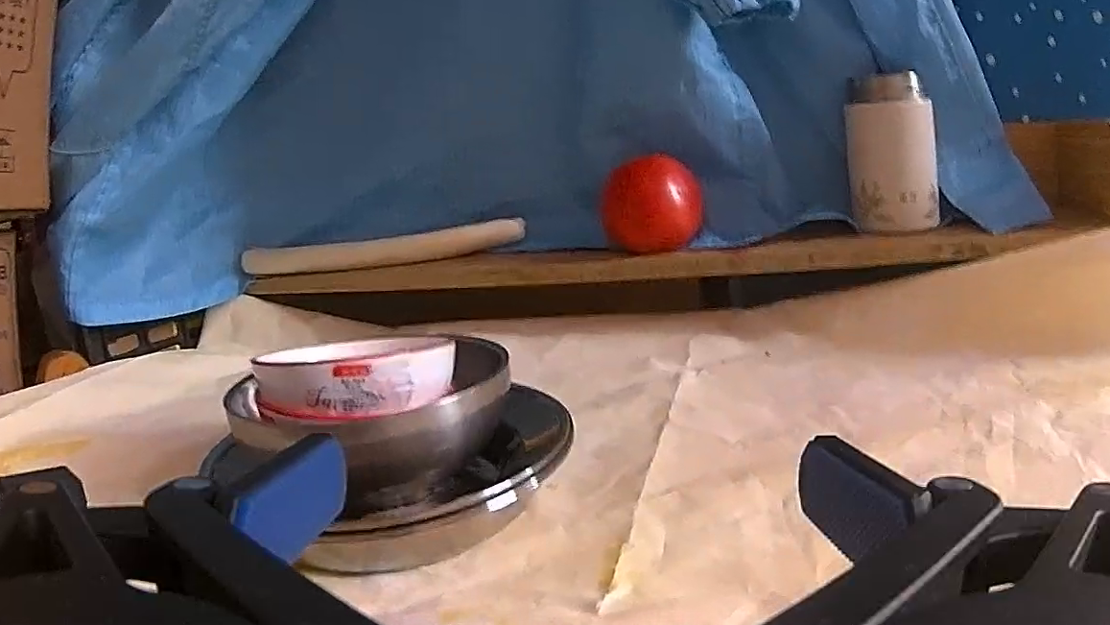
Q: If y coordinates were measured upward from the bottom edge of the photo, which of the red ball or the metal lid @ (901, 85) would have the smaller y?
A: the red ball
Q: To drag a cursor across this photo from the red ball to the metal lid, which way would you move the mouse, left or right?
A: right
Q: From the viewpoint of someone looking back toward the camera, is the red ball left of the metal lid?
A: no
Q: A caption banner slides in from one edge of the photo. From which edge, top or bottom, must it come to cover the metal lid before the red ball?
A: top
